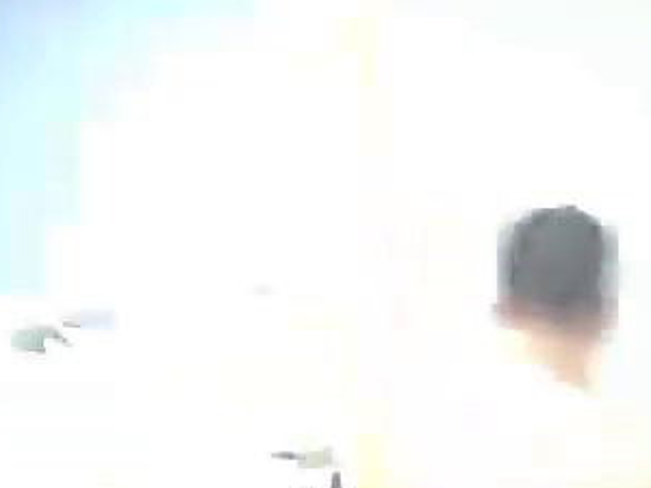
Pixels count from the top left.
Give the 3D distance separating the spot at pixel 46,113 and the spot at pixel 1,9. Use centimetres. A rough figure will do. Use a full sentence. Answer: Taking depth into account, the spot at pixel 46,113 and the spot at pixel 1,9 are 20 cm apart.
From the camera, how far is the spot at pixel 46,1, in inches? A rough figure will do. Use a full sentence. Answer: Seen from the camera, the spot at pixel 46,1 lies at a depth of 71 in.
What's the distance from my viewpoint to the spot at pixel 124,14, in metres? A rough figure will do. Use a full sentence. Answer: From the lens, the spot at pixel 124,14 is about 1.74 m away.
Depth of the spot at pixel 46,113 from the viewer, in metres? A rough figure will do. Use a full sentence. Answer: The spot at pixel 46,113 appears at a camera distance of 1.82 m.
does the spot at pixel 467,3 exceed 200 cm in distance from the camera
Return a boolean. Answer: false
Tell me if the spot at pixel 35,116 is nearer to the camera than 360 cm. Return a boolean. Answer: true
